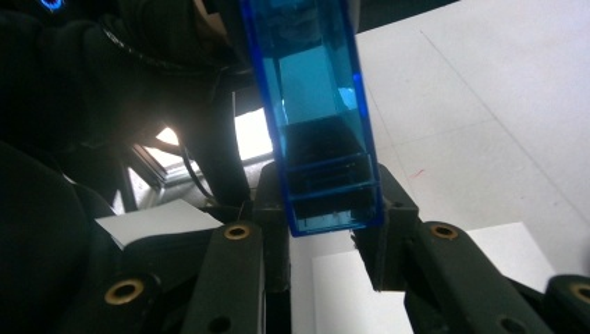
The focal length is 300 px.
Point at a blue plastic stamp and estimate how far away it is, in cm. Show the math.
Position in the image: (304, 53)
Endpoints: (267, 120), (365, 100)
Span in the image = √((365 − 267)² + (120 − 100)²) = 100 px
Actual span ≈ 2.5 cm
Distance = focal length × actual span ÷ span in the image = 300 × 2.5 ÷ 100 = 7.5 cm
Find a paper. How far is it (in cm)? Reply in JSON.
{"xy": [173, 219], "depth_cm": 29.9}
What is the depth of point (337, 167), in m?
0.079
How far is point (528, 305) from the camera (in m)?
0.051
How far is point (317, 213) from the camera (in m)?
0.081
